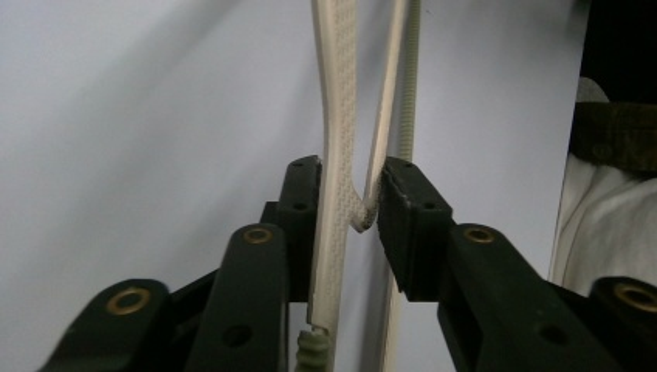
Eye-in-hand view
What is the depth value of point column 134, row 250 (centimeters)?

12

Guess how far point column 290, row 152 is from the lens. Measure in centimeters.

15

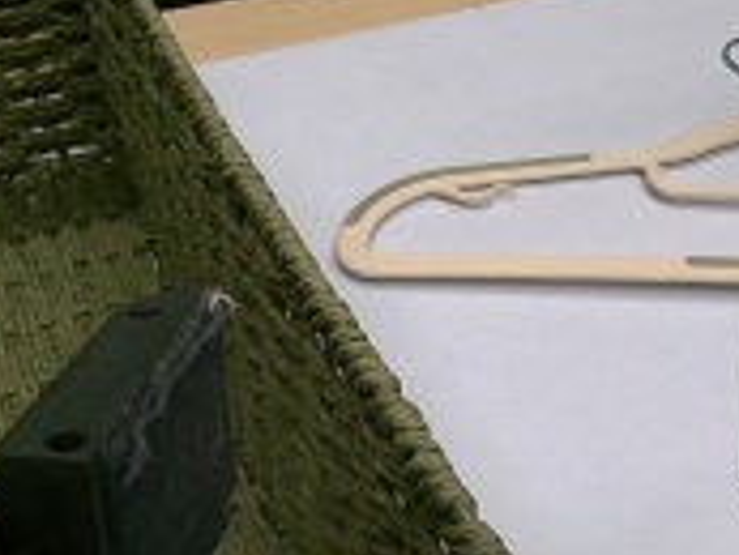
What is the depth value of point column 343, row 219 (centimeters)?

39

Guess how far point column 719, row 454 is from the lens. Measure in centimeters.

30

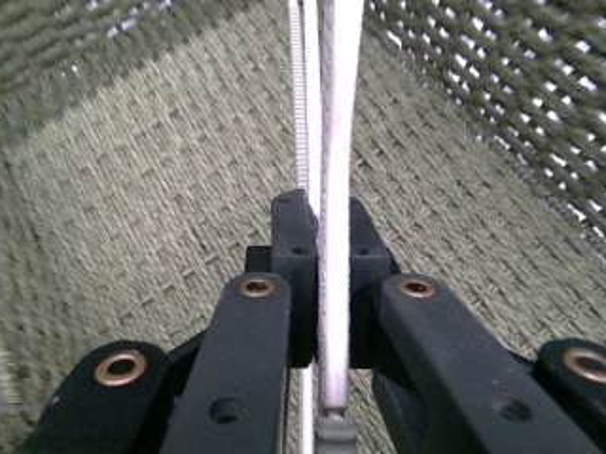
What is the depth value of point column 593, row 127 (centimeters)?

18

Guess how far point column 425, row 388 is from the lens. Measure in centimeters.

6

